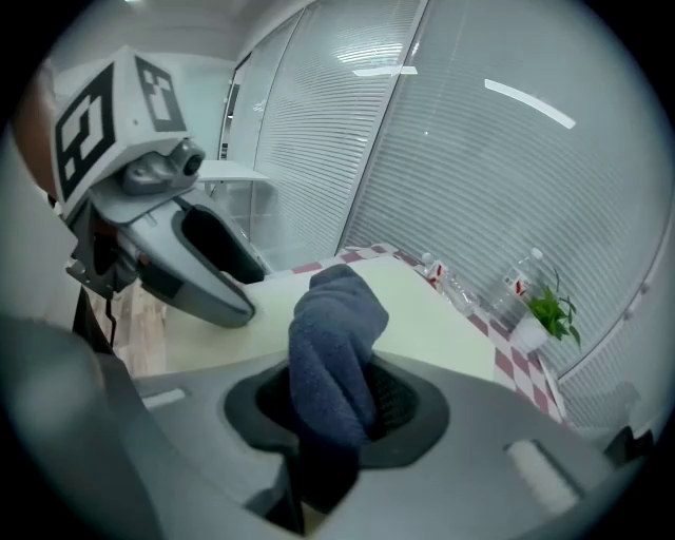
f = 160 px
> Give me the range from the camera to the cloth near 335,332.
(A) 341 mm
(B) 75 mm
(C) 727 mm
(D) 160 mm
(B) 75 mm
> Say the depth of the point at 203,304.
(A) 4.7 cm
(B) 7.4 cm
(B) 7.4 cm
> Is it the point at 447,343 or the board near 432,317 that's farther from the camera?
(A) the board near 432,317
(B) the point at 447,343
(A) the board near 432,317
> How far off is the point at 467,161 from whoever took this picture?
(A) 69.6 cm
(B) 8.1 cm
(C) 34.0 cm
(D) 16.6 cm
(C) 34.0 cm
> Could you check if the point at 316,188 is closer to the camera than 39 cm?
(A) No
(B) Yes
(A) No
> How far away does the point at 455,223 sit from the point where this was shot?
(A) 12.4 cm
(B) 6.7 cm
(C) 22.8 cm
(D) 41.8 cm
(D) 41.8 cm
